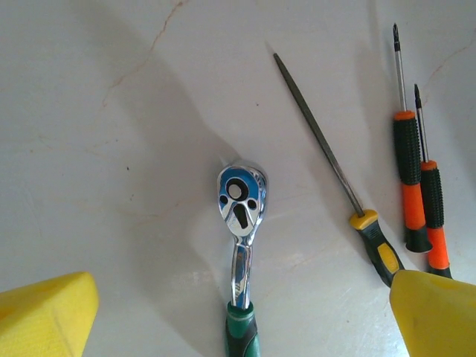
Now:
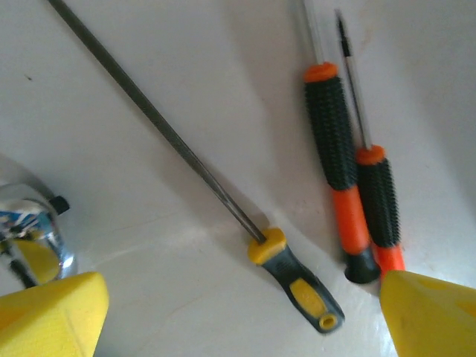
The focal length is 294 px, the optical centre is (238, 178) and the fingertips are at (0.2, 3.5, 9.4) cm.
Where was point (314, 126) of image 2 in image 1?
[396, 145]
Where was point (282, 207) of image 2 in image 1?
[371, 196]
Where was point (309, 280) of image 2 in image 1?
[388, 244]
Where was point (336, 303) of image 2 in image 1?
[402, 264]
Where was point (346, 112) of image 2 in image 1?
[418, 138]
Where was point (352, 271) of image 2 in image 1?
[412, 242]
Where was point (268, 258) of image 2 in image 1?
[366, 225]
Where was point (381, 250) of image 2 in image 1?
[431, 230]
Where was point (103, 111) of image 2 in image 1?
[288, 127]
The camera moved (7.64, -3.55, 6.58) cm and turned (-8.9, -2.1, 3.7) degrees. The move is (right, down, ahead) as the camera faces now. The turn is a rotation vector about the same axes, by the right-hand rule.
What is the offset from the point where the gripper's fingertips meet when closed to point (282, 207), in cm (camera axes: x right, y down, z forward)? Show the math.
Match in image 1: (371, 196)
Lens distortion: small
Without the rotation = (371, 196) rotated by (8.9, 2.1, -3.7) degrees = (384, 141)
Shift in x = 384 - 282 = 102 px
Pixels from centre = 384 - 238 = 146 px
Depth = (focal length · move right - pixels from centre · move ahead) / shift = (294 · 7.64 - 146 · 6.58) / 102 = (2246.16 - 960.68) / 102 = 1285.48 / 102 = 12.6 cm
Right of the camera = (x - centre x) · depth / focal length = (282 - 238) · 12.6 / 294 = 1.9 cm
Down from the camera = (y - centre y) · depth / focal length = (207 - 178) · 12.6 / 294 = 1.2 cm
Offset = (right, down, depth) - fingertips = (1.9, 1.2, 12.6) - (0.2, 3.5, 9.4) = (1.7, -2.3, 3.2) cm
Would closing now pinch that exact spot? no
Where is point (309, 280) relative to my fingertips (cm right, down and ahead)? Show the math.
Match in image 1: (388, 244)
Lens distortion: small
Without the rotation = (388, 244) rotated by (8.9, 2.1, -3.7) degrees = (401, 188)
Shift in x = 401 - 309 = 92 px
Pixels from centre = 401 - 238 = 163 px
Depth = (focal length · move right - pixels from centre · move ahead) / shift = (294 · 7.64 - 163 · 6.58) / 92 = (2246.16 - 1072.54) / 92 = 1173.62 / 92 = 12.8 cm
Right of the camera = (x - centre x) · depth / focal length = (309 - 238) · 12.8 / 294 = 3.1 cm
Down from the camera = (y - centre y) · depth / focal length = (280 - 178) · 12.8 / 294 = 4.4 cm
Offset = (right, down, depth) - fingertips = (3.1, 4.4, 12.8) - (0.2, 3.5, 9.4) = (2.9, 0.9, 3.4) cm
Would closing now pinch that exact spot? no
